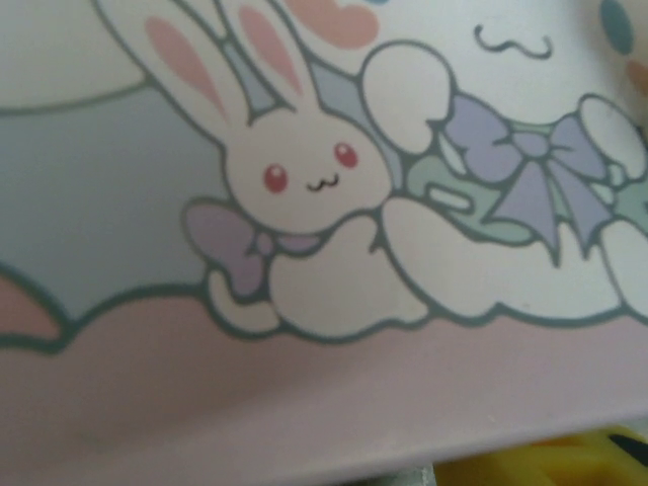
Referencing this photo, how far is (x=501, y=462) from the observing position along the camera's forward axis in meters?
0.058

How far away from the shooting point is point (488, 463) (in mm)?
60
